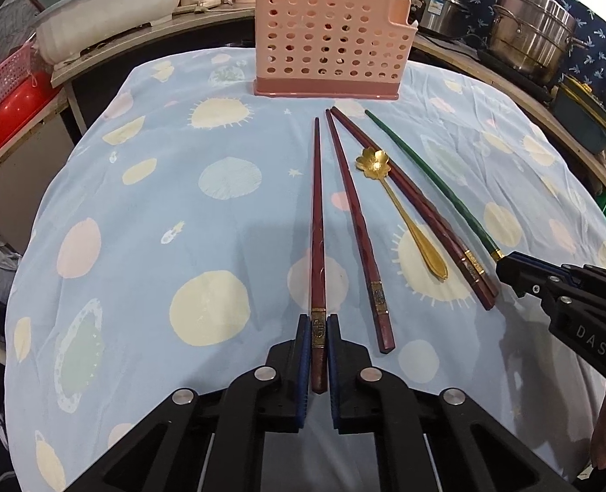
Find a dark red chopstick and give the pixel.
(316, 212)

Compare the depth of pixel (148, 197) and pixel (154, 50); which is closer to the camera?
pixel (148, 197)

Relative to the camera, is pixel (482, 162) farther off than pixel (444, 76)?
nope

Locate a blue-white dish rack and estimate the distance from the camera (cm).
no blue-white dish rack in this image

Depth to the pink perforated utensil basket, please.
22.4 cm

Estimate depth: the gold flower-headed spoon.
18.5 cm

